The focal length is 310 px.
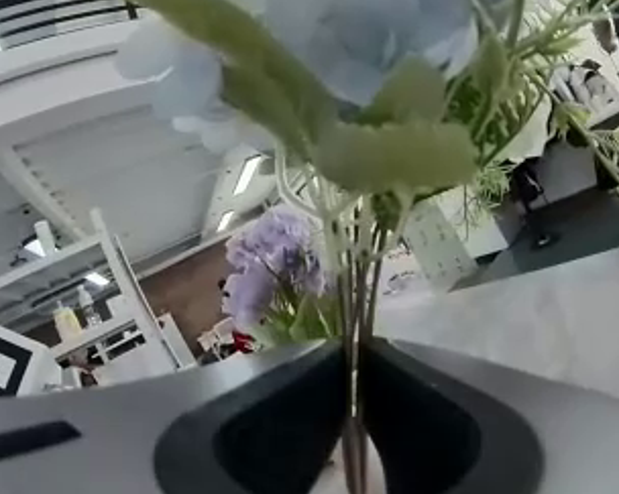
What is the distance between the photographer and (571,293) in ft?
1.27

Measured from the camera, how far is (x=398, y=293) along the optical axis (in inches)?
180.16

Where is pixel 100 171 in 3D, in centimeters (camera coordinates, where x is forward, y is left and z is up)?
(277.2, 209.6, 66.7)

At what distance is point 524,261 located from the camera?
7.427ft

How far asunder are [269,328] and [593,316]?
16.00 inches

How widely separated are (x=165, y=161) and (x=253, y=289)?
3.49m

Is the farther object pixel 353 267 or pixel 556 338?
pixel 556 338

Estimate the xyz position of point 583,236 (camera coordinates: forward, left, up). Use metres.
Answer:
(1.800, -2.046, -0.006)

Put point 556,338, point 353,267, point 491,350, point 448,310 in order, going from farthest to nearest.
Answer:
point 448,310
point 491,350
point 556,338
point 353,267

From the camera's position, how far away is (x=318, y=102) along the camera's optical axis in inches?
3.37

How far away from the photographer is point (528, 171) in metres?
2.19

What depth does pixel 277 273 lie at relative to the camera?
25.8 centimetres

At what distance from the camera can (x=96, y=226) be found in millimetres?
1523

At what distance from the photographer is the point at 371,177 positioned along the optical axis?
0.280 feet

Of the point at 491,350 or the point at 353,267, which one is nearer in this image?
the point at 353,267

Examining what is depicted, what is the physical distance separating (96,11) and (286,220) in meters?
2.92

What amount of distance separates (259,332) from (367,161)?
0.747 ft

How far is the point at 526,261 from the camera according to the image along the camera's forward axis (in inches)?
88.08

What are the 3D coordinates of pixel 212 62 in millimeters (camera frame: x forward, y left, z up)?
(82, 31, 55)

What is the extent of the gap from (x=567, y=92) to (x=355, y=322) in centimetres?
292.2

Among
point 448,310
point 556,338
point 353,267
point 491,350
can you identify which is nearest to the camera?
point 353,267

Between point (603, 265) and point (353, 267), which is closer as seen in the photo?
point (353, 267)

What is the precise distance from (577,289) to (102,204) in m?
4.07
